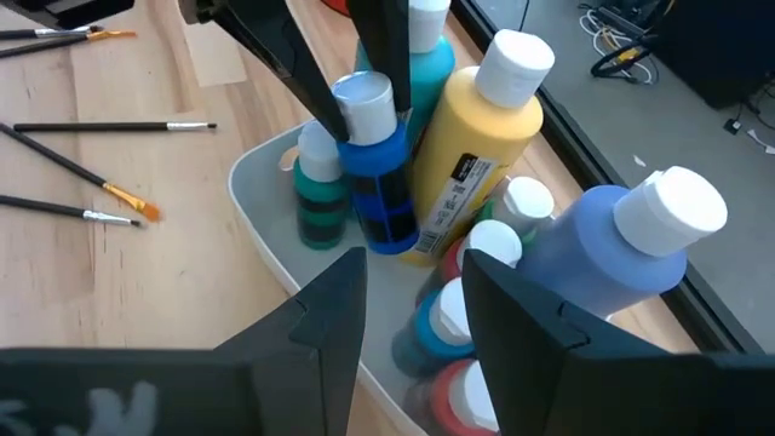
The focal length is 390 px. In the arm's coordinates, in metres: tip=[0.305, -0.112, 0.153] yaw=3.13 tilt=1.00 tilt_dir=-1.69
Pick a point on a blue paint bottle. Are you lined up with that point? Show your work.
Blue paint bottle: pixel (373, 182)
Going straight down, the gripper lands at: (372, 381)
Gap right in the image ≈ -0.010 m
Gap up in the image ≈ 0.075 m
Image right, in the arm's axes = (cos(yaw), sin(yaw)) = (cos(3.13), sin(3.13)) = (-1.000, 0.012)
Image up, in the arm's axes = (-sin(yaw), cos(yaw)) = (-0.012, -1.000)
Move = gap right × image right + gap up × image up = -0.010 × (-1.000, 0.012) + 0.075 × (-0.012, -1.000) = (0.009, -0.075) m
New position = tip + move = (0.305, -0.112) + (0.009, -0.075) = (0.314, -0.187) m
Distance to move = √(0.009² + (-0.075)²) = 0.076 m
Lined up (within 0.02 m)? 0.076 ≥ 0.02, so no
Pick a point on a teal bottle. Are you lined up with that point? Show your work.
Teal bottle: pixel (317, 194)
Going straight down, the gripper lands at: (372, 381)
Gap right in the image ≈ -0.037 m
Gap up in the image ≈ 0.094 m
Image right, in the arm's axes = (cos(yaw), sin(yaw)) = (cos(3.13), sin(3.13)) = (-1.000, 0.012)
Image up, in the arm's axes = (-sin(yaw), cos(yaw)) = (-0.012, -1.000)
Move = gap right × image right + gap up × image up = -0.037 × (-1.000, 0.012) + 0.094 × (-0.012, -1.000) = (0.036, -0.094) m
New position = tip + move = (0.305, -0.112) + (0.036, -0.094) = (0.341, -0.206) m
Distance to move = √(0.036² + (-0.094)²) = 0.101 m
Lined up (within 0.02 m)? 0.101 ≥ 0.02, so no
